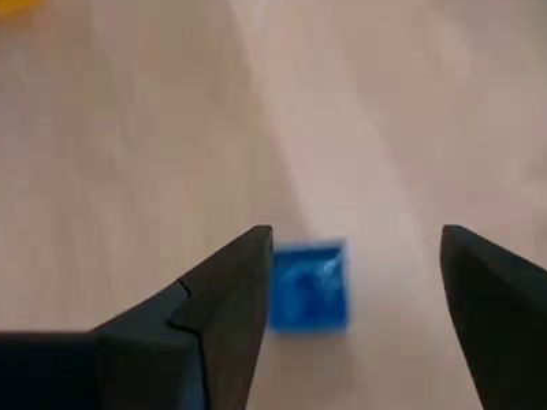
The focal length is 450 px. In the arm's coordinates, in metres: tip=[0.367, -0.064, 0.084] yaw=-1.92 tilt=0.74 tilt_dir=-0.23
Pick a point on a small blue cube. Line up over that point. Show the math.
Small blue cube: pixel (312, 286)
Where the gripper would land: (362, 283)
Gap right in the image ≈ -0.019 m
Gap up in the image ≈ -0.003 m
Image right, in the arm's axes = (cos(yaw), sin(yaw)) = (cos(-1.92), sin(-1.92)) = (-0.342, -0.940)
Image up, in the arm's axes = (-sin(yaw), cos(yaw)) = (0.940, -0.342)
Move = gap right * image right + gap up * image up = -0.019 * (-0.342, -0.940) + (-0.003) * (0.940, -0.342) = (0.004, 0.019) m
Target = tip + move = (0.367, -0.064) + (0.004, 0.019) = (0.371, -0.045) m
Length of the move = sqrt(0.004^2 + 0.019^2) = 0.019 m
Already lined up (within 0.02 m)? 0.019 < 0.02, so yes
